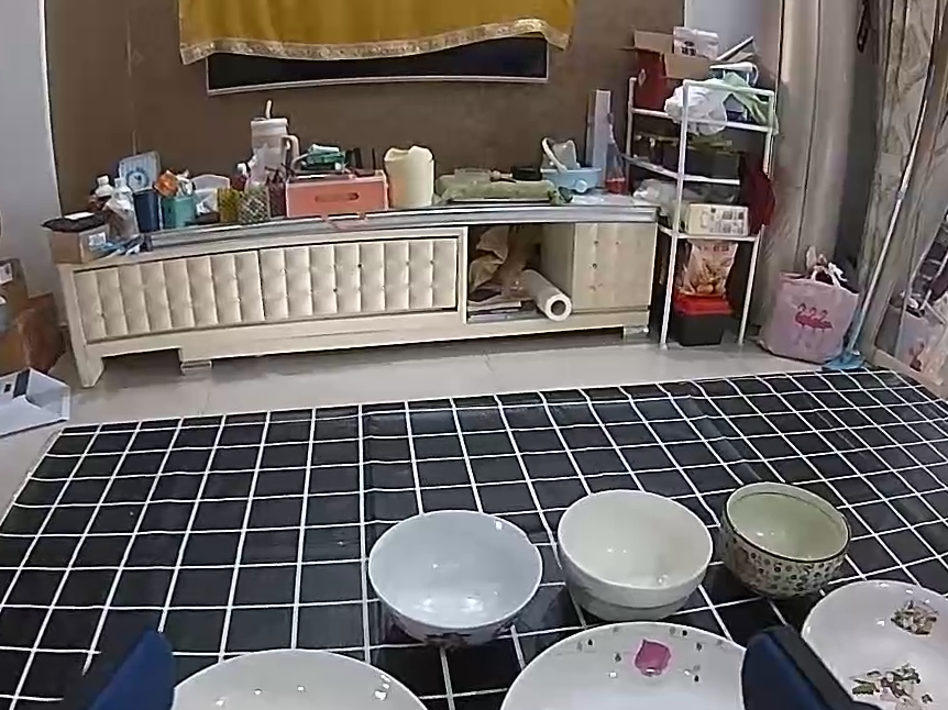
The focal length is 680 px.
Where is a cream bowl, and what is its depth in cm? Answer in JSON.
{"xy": [635, 553], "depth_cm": 46.5}
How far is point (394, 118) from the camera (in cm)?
180.4
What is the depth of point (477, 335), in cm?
184.5
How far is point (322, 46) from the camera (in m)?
1.613
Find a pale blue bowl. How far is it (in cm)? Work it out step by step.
Pixel: (453, 589)
Edge pixels: (367, 577), (541, 577)
Apparent size = 541 - 367 = 174 px
True size ≈ 10.8 cm
Distance = focal length × true size / apparent size = 680 × 10.8 / 174 = 42.2 cm
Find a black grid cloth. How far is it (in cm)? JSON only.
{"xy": [555, 451], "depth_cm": 62.7}
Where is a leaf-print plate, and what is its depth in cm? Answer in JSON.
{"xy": [910, 672], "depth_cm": 35.9}
